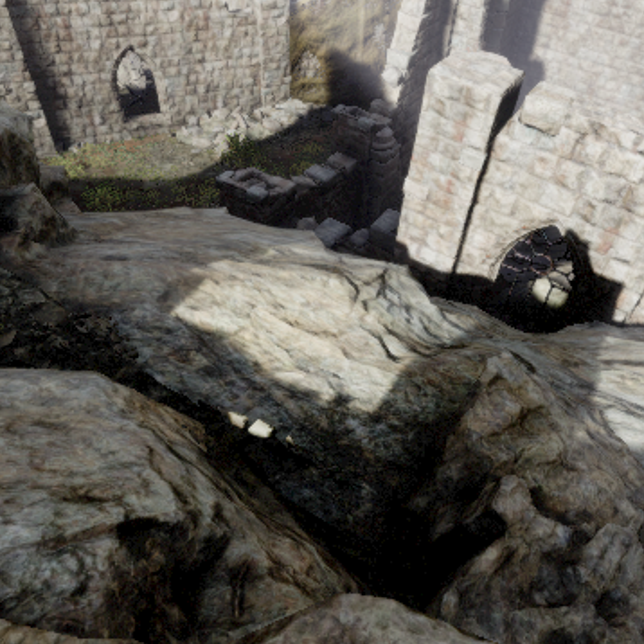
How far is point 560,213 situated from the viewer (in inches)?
381

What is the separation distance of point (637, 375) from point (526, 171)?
16.4 feet

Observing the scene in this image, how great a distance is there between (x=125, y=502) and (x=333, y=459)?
194 cm

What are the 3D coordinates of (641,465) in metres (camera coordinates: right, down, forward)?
(2.74, 1.22, 4.70)

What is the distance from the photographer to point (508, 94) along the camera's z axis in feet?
30.1

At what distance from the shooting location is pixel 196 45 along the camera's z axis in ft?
77.3

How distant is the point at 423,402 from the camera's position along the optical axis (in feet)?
16.7

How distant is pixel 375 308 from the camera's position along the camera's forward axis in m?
6.18

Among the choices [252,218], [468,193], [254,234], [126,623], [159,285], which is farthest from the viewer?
[252,218]

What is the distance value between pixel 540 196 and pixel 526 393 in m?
6.41

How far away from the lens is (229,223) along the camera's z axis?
28.9 feet

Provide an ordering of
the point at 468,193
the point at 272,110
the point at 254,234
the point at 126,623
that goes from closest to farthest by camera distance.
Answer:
the point at 126,623
the point at 254,234
the point at 468,193
the point at 272,110

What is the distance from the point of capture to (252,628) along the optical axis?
9.71 feet

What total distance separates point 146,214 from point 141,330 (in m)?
4.33

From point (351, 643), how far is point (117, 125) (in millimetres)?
25895

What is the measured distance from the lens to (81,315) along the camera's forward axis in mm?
5269

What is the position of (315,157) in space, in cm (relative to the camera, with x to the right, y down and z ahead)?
(-17, -683, 2378)

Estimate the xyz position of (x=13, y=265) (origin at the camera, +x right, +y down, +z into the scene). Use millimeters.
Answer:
(-3106, -590, 6210)

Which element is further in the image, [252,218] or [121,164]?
[121,164]

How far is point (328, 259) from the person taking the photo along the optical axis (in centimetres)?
699

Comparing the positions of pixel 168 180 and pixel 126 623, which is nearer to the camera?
pixel 126 623

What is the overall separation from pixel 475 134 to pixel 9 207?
6.86 m

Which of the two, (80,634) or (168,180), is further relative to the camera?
(168,180)
